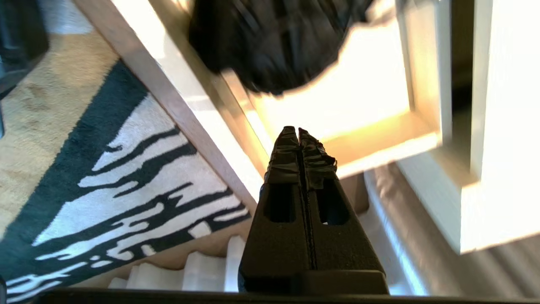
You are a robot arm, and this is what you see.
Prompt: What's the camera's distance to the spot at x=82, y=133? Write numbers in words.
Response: Sixty-three centimetres

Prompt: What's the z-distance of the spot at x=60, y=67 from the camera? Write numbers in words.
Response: Fifty-four centimetres

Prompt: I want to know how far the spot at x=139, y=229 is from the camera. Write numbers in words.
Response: Eighty-five centimetres

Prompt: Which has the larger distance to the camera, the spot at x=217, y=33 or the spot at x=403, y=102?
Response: The spot at x=403, y=102

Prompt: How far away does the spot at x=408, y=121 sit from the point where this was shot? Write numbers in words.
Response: Thirty-four centimetres

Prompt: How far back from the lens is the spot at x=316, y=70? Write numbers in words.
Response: Twenty-five centimetres

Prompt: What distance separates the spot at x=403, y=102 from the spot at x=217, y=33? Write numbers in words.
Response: Twenty-six centimetres

